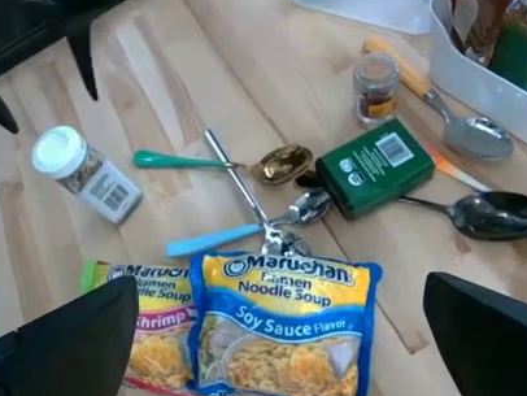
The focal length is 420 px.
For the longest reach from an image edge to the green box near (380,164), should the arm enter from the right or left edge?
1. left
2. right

1.

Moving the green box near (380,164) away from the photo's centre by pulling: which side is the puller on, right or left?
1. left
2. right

2.

